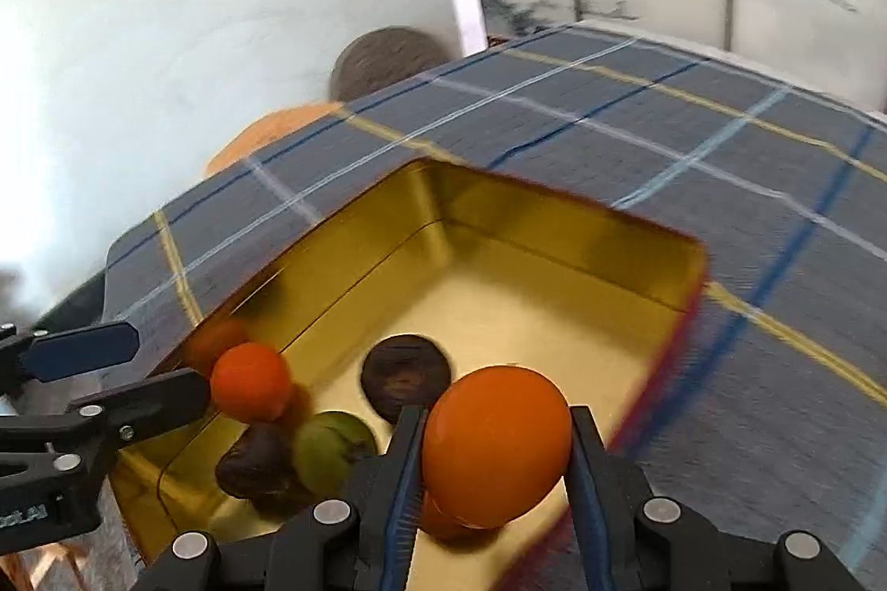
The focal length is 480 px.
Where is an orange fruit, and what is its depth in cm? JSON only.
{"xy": [499, 430], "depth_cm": 9.7}
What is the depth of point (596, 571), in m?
0.07
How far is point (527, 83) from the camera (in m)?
0.45
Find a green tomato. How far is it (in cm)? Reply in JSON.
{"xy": [329, 441], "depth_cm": 16.4}
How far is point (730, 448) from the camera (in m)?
0.17
